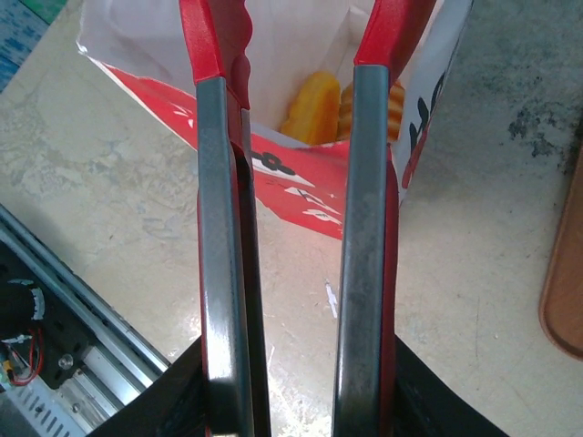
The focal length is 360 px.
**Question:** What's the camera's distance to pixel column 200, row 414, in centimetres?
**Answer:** It's about 7.7 cm away.

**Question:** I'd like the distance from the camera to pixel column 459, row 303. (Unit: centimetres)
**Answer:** About 31.7 cm.

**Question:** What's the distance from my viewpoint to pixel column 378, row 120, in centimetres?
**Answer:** It's roughly 7.2 cm from the lens.

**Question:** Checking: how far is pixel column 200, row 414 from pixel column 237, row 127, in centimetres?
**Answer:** Looks like 6.4 cm.

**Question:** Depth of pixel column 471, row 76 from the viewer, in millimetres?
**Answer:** I'd say 353 mm.

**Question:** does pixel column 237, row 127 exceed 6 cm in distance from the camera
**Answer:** yes

